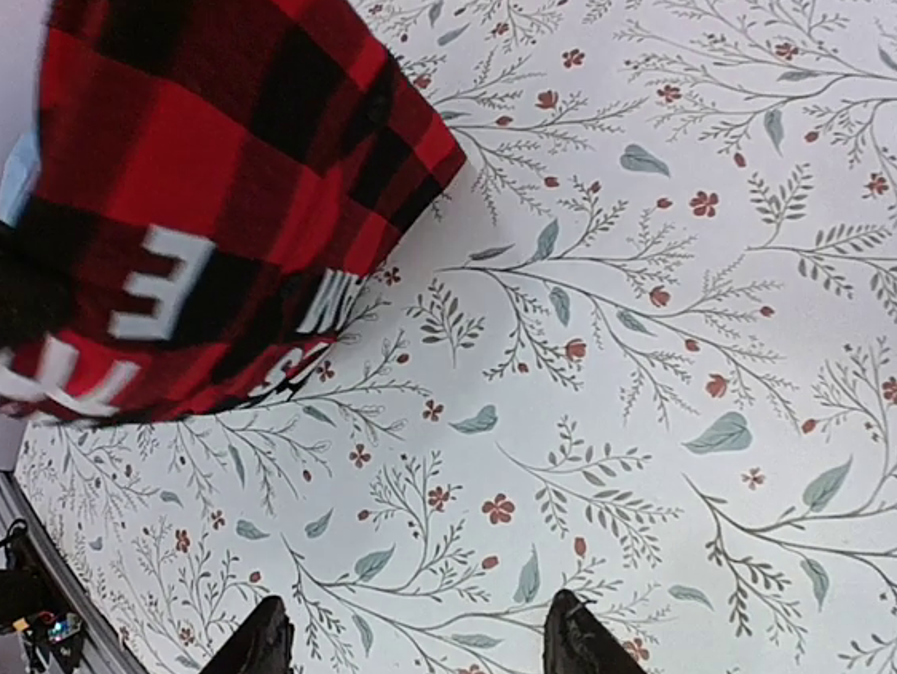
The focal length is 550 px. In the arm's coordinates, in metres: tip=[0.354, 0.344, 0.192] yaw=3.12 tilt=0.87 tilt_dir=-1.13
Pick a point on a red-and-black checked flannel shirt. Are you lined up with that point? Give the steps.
Red-and-black checked flannel shirt: at (241, 152)
Going straight down, the gripper lands at: (589, 543)
Error right in the picture: about -0.059 m
Error up in the picture: about 0.127 m
Picture right, in the arm's axes = (cos(yaw), sin(yaw)) = (cos(3.12), sin(3.12)) = (-1.000, 0.022)
Picture up, in the arm's axes = (-sin(yaw), cos(yaw)) = (-0.022, -1.000)
Move = error right * picture right + error up * picture up = -0.059 * (-1.000, 0.022) + 0.127 * (-0.022, -1.000) = (0.056, -0.128) m
Target = tip + move = (0.354, 0.344) + (0.056, -0.128) = (0.410, 0.216) m
Distance to move = sqrt(0.056^2 + (-0.128)^2) = 0.140 m
Lined up (within 0.02 m)? 0.140 >= 0.02, so no
